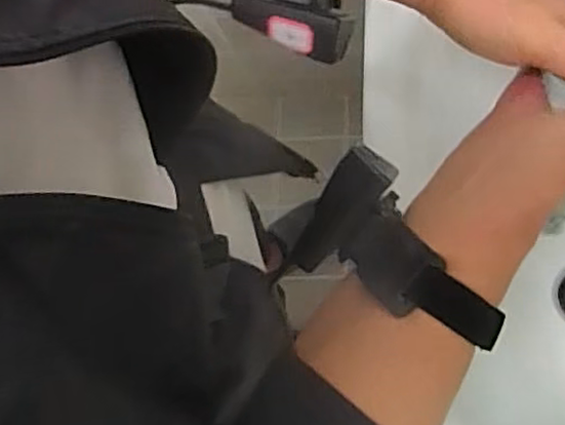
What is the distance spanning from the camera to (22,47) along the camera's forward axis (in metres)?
0.23

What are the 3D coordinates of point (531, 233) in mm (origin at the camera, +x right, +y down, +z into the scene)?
(124, 11, 324)

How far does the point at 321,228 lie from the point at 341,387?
0.265 ft

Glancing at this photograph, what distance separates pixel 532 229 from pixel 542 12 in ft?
0.35

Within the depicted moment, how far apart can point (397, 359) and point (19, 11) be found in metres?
0.22

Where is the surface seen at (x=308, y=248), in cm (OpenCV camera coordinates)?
(1.5, 1.8, 37.1)

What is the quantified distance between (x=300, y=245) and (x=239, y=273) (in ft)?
0.25

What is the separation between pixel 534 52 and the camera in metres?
0.30

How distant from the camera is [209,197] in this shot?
0.44 metres

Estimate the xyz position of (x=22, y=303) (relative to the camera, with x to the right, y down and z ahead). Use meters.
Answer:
(-0.081, 0.027, 0.237)

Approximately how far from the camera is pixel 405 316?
32.8 centimetres

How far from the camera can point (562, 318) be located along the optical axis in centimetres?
76.3

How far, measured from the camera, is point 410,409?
0.33 m

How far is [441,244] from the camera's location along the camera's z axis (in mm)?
331

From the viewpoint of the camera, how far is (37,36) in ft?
0.76

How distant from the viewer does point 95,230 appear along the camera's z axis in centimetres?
26.1
